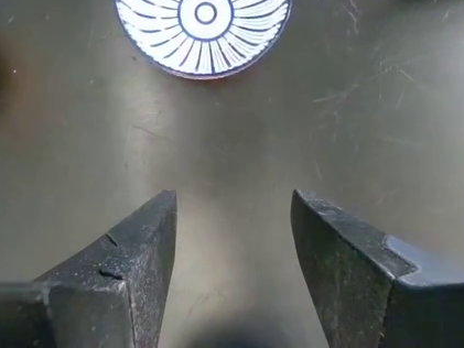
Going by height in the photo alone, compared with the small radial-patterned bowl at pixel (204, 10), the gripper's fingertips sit lower.
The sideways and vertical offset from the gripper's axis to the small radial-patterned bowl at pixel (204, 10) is 1.3 centimetres to the left and 5.9 centimetres up.
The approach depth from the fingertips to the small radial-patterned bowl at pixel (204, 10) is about 21.0 centimetres.
